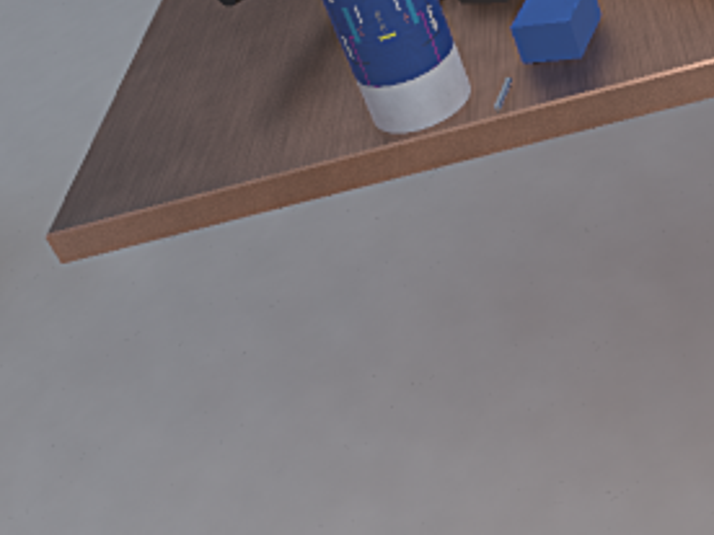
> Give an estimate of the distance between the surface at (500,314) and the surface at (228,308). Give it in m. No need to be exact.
~0.5 meters
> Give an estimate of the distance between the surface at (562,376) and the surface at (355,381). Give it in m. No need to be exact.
~0.3 meters
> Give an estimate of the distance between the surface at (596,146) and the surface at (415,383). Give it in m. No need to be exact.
~0.6 meters
